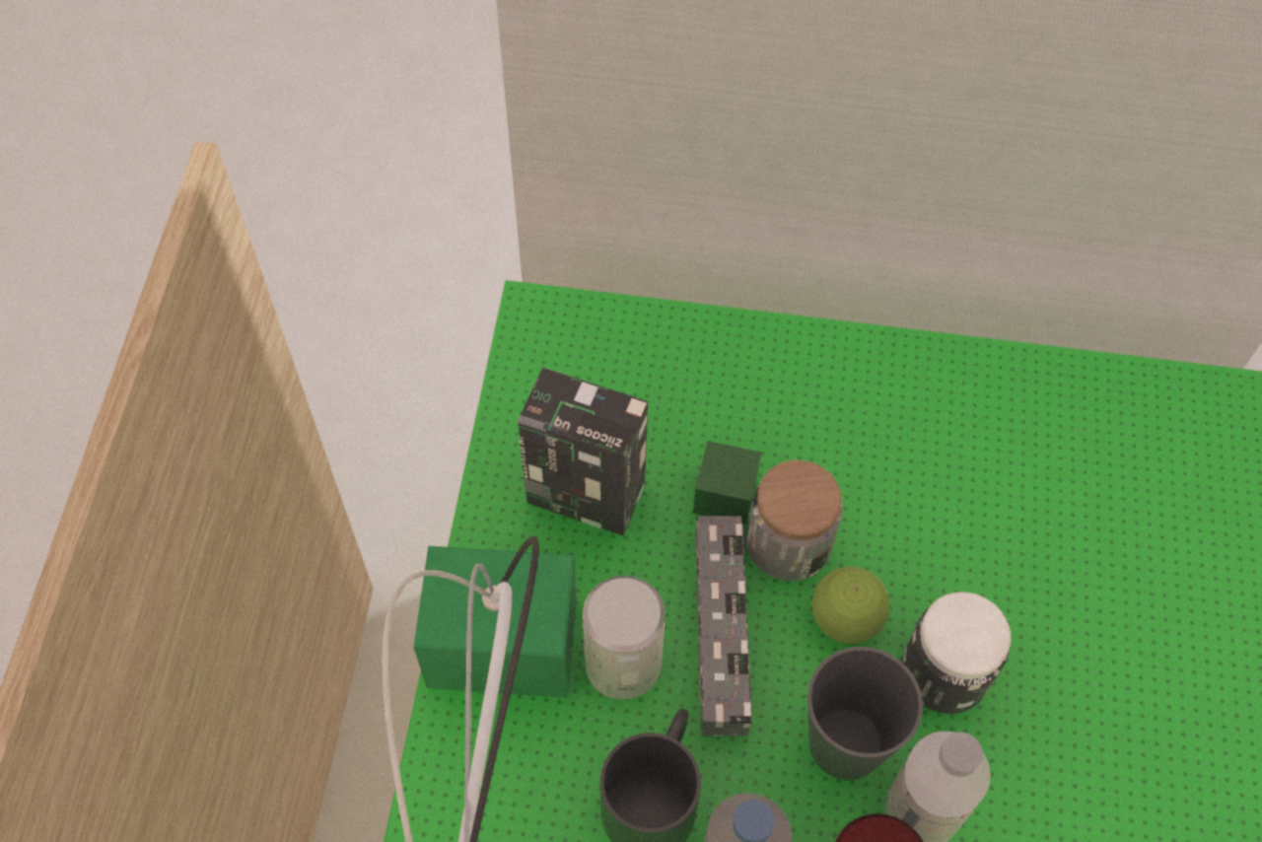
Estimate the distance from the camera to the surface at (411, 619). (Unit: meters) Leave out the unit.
2.29
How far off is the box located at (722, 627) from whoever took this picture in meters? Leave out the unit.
1.29
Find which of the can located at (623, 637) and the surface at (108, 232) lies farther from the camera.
surface at (108, 232)
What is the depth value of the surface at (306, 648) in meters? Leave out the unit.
1.96
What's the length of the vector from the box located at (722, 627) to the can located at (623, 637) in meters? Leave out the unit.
0.12
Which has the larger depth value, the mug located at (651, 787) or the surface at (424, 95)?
surface at (424, 95)
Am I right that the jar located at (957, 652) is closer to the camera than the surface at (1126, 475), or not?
yes
